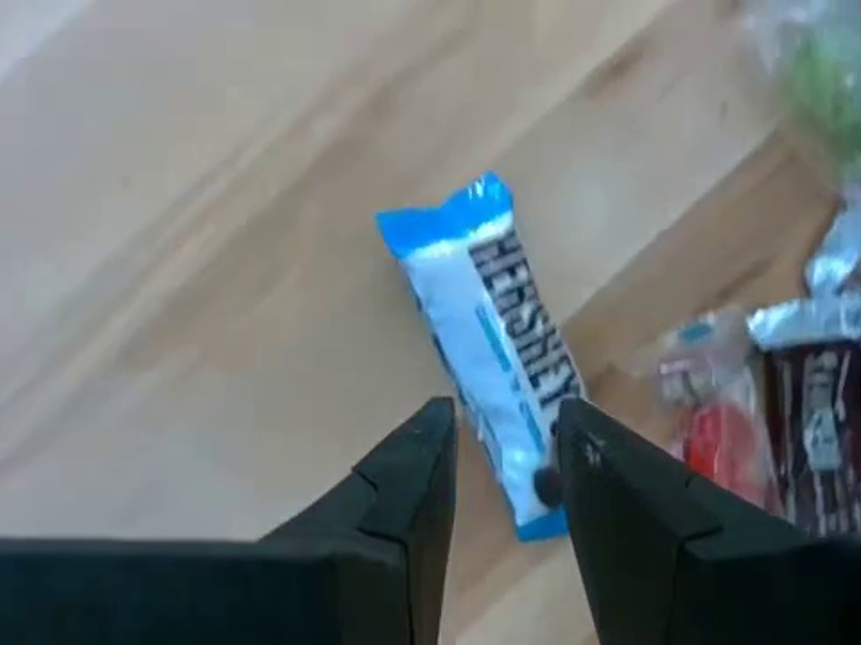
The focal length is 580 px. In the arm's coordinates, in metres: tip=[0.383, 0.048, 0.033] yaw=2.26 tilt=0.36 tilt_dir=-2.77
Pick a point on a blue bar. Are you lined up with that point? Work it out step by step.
Blue bar: pixel (497, 332)
Where the gripper would land: (489, 407)
Offset right in the image: about 0.002 m
Offset up in the image: about 0.018 m
Image right, in the arm's axes = (cos(yaw), sin(yaw)) = (cos(2.26), sin(2.26)) = (-0.636, 0.772)
Image up, in the arm's axes = (-sin(yaw), cos(yaw)) = (-0.772, -0.636)
Move = offset right * image right + offset up * image up = 0.002 * (-0.636, 0.772) + 0.018 * (-0.772, -0.636) = (-0.015, -0.010) m
Target = tip + move = (0.383, 0.048) + (-0.015, -0.010) = (0.368, 0.038) m
Distance to move = sqrt((-0.015)^2 + (-0.010)^2) = 0.018 m
Lined up (within 0.02 m)? 0.018 < 0.02, so yes
